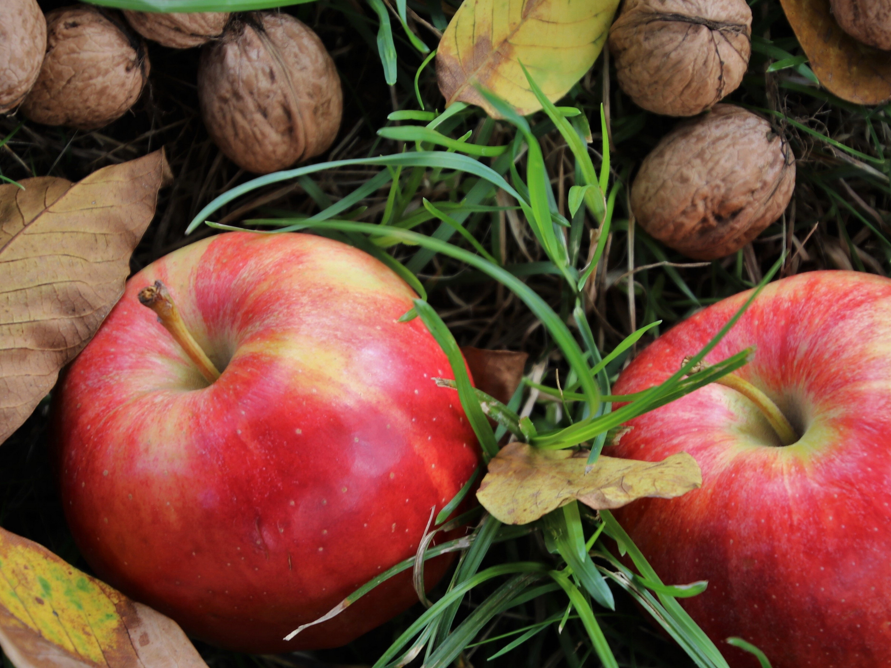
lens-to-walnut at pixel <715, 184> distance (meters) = 0.214
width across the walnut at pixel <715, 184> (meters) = 0.029
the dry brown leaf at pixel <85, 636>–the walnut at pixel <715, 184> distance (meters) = 0.149
